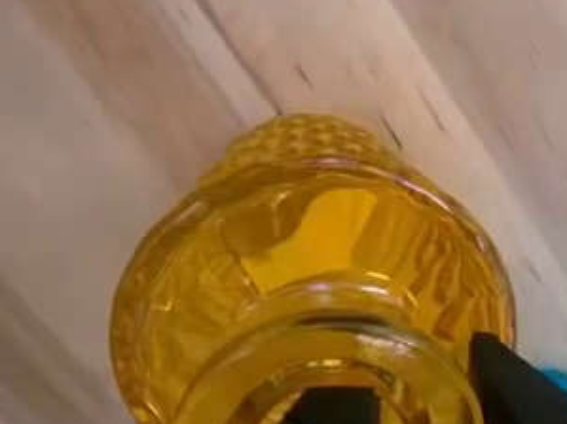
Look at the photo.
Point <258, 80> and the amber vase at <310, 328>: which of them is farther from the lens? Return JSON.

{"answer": "point <258, 80>"}

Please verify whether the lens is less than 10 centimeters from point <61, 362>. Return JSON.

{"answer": false}

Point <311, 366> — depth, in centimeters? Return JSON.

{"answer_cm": 8.4}

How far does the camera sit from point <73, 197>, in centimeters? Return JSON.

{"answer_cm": 21.9}

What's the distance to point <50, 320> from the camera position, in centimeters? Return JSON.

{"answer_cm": 24.0}

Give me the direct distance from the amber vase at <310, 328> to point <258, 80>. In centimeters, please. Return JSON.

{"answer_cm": 12.0}

